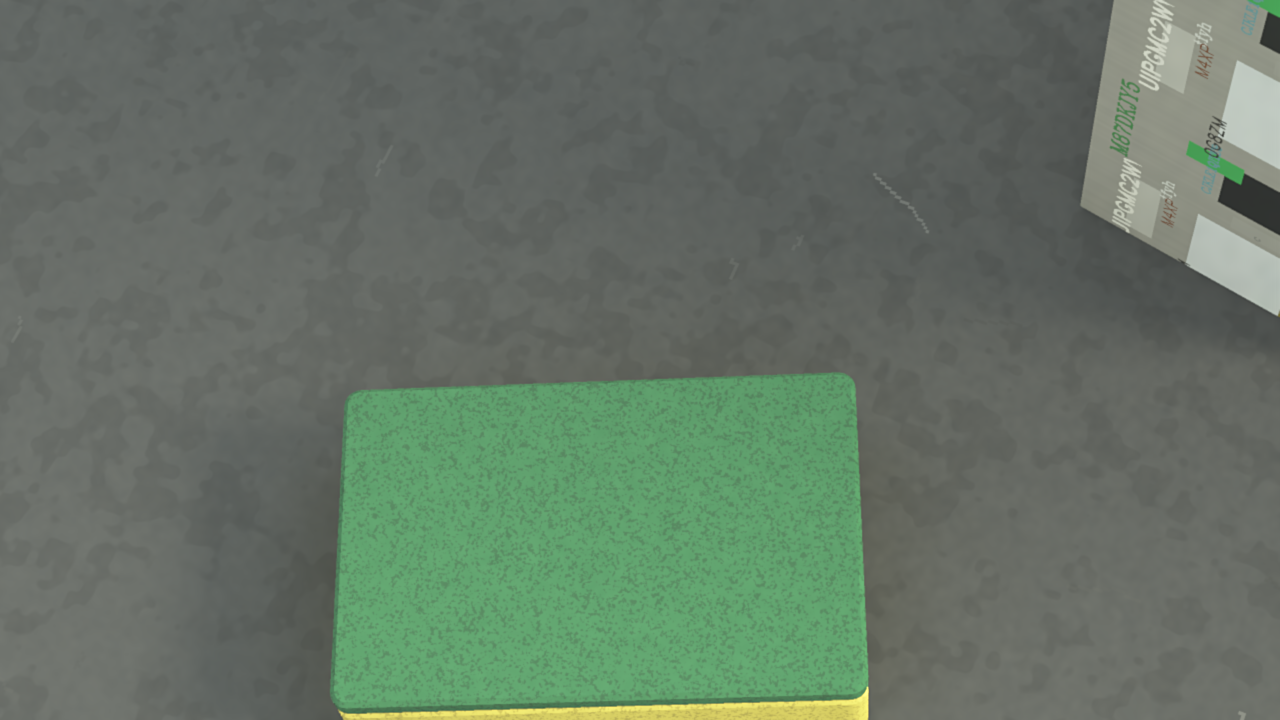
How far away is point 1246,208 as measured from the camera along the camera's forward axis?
0.541m

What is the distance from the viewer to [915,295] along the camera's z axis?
1.904 feet

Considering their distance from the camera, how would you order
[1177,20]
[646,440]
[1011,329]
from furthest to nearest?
1. [1011,329]
2. [646,440]
3. [1177,20]

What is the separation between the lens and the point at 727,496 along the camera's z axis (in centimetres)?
53.1

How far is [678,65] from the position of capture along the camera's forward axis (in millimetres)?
611

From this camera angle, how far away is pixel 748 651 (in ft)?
1.692

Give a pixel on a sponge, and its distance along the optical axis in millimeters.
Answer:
[602,552], 527 millimeters

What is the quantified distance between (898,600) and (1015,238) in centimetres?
9.3

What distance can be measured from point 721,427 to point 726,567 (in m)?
0.032

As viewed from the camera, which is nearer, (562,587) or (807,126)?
(562,587)

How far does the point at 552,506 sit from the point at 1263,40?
172 mm

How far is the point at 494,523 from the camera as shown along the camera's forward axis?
0.532m

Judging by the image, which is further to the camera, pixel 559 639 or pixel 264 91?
pixel 264 91

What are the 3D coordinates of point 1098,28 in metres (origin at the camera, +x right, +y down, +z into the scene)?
(0.110, -0.079, 0.607)

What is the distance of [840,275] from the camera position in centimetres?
58.4

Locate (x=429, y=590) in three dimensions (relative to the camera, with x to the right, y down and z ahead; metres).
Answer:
(-0.044, 0.048, 0.527)

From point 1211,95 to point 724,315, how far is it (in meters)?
0.126

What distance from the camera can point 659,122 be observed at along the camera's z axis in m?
0.605
